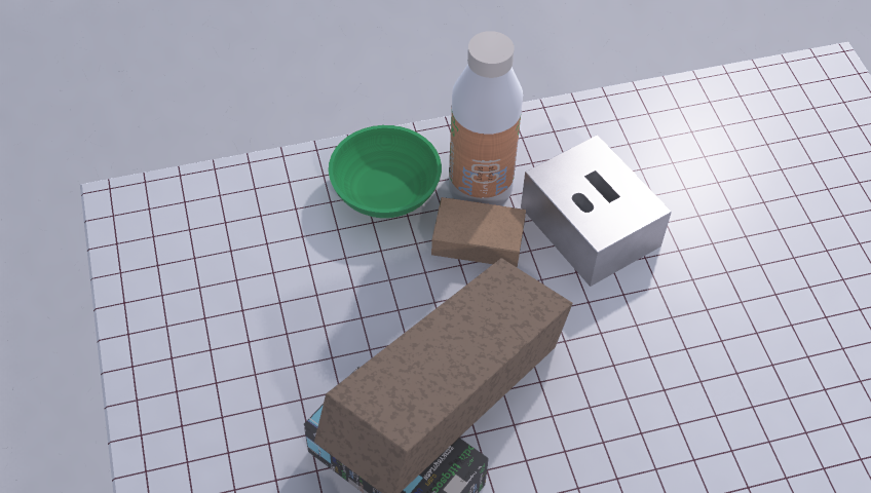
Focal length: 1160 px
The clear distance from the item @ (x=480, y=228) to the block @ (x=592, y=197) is 0.8 cm.
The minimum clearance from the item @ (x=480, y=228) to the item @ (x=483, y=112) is 0.8 cm.
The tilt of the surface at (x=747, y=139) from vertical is 90°.
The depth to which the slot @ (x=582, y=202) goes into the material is 1.4 cm.
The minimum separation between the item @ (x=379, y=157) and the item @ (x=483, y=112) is 0.6 cm.
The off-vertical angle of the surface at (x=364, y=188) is 90°.
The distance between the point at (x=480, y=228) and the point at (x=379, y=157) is 10.6 cm.
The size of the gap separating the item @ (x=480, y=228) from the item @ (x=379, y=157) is 0.6 cm.
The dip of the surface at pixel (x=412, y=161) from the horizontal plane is 47°.
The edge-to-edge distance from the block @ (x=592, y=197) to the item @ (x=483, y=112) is 1.2 cm.
